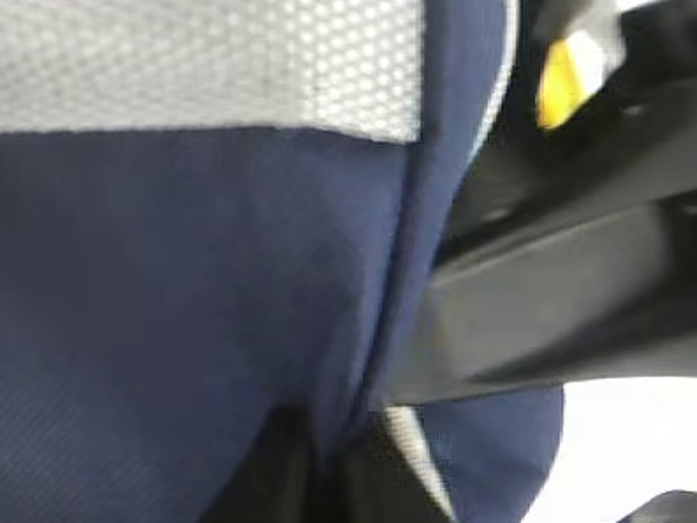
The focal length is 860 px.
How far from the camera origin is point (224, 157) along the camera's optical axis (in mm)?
107

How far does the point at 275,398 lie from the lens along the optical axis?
0.116 meters

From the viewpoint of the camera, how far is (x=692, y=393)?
18.64 inches

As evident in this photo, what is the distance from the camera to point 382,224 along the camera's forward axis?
0.335 feet

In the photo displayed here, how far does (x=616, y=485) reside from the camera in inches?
17.71

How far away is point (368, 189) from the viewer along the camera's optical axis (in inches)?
4.03

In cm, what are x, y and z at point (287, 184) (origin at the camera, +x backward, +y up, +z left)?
(-10.5, 0.9, 0.7)

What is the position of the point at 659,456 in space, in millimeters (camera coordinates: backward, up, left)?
(-465, -103, -164)

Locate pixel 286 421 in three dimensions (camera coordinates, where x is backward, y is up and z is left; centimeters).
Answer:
(-11.0, -2.0, 0.8)

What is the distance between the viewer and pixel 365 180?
10.2cm

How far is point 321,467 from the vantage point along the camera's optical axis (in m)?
0.103

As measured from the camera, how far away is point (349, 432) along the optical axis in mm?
106
